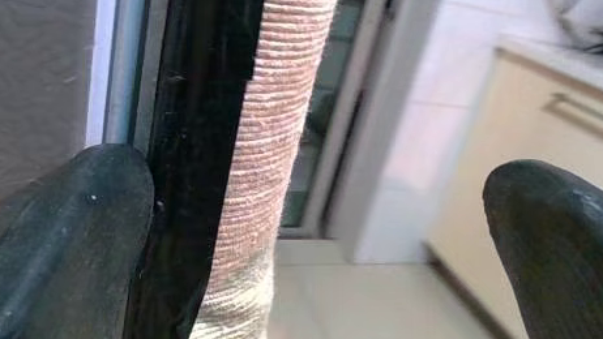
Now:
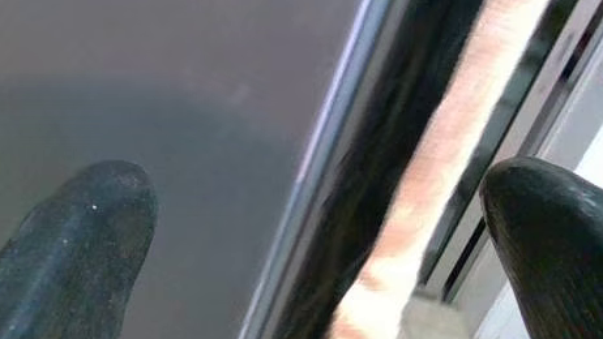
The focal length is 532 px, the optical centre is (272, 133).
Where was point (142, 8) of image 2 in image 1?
out of view
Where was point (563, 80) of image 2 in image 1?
[385, 11]
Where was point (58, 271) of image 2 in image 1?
on the gripper
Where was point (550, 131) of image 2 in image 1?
[383, 59]
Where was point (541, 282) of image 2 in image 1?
on the gripper
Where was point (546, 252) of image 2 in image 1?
on the gripper
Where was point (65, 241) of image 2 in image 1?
on the gripper
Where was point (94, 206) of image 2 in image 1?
on the gripper
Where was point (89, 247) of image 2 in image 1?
on the gripper
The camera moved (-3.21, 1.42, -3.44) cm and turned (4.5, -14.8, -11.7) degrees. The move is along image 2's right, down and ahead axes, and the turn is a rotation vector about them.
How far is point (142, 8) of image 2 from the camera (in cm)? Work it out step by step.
In image 1: out of view, so can't triangulate
Depth ≈ 11.1 cm
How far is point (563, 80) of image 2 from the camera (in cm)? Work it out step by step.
In image 1: (385, 11)
Lens distortion: small
Corrected for the turn = (385, 11) rotated by (-4.5, 14.8, 11.7) degrees = (558, 87)
Parallax in y = 87 − 80 = 7 px, too small to triangulate
Depth ≈ 122.8 cm
